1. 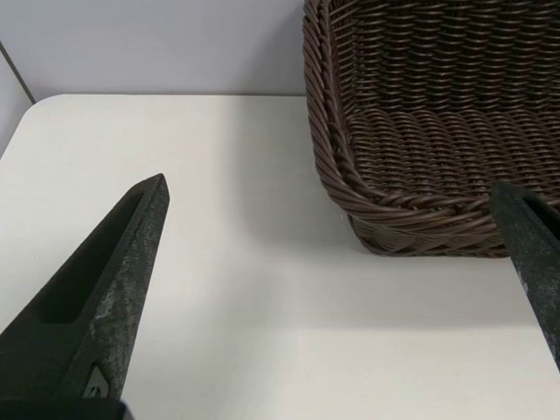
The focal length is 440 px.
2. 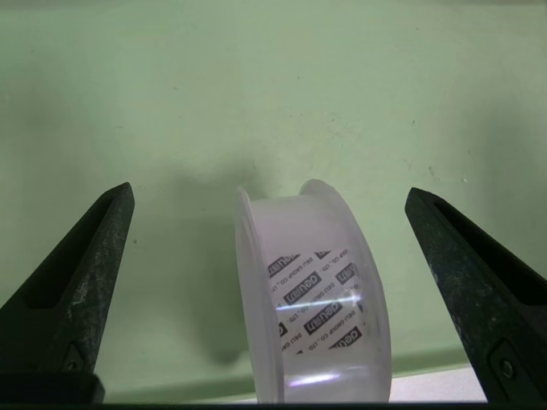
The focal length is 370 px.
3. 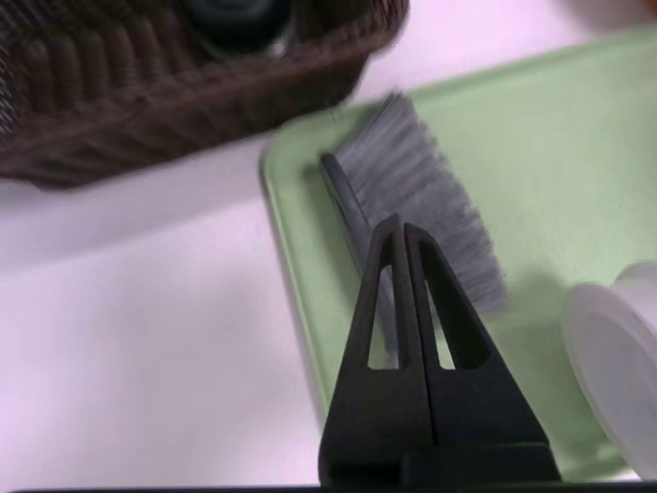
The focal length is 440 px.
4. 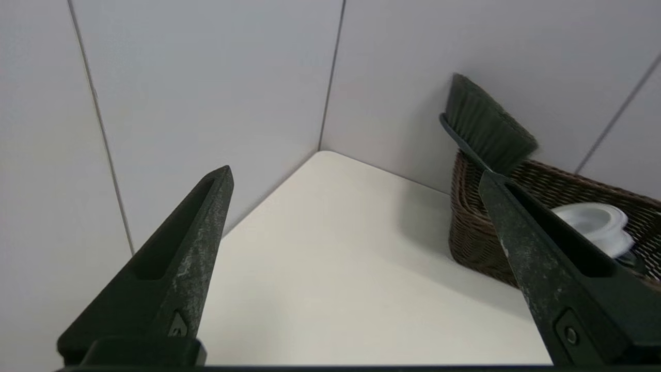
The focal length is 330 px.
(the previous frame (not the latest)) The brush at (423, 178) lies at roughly 10.0 inches from the camera.
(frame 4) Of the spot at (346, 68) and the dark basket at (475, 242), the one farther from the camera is the spot at (346, 68).
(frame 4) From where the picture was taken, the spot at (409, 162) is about 22.8 inches away.
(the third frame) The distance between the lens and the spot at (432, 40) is 13.4 inches.
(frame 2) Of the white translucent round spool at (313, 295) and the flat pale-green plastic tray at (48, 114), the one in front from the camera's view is the white translucent round spool.
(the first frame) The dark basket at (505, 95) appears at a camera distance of 13.6 inches.
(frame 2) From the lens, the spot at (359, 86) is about 9.4 inches away.
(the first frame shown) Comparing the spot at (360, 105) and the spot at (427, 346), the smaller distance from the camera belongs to the spot at (427, 346).
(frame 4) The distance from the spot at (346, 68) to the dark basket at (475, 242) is 13.2 inches.
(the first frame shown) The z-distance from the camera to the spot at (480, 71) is 13.0 inches.
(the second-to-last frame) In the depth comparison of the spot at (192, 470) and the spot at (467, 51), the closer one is the spot at (192, 470).
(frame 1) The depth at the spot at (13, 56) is 14.0 inches.
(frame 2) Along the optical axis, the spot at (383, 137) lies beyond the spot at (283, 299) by 4.9 inches.
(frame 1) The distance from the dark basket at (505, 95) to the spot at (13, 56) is 15.8 inches.
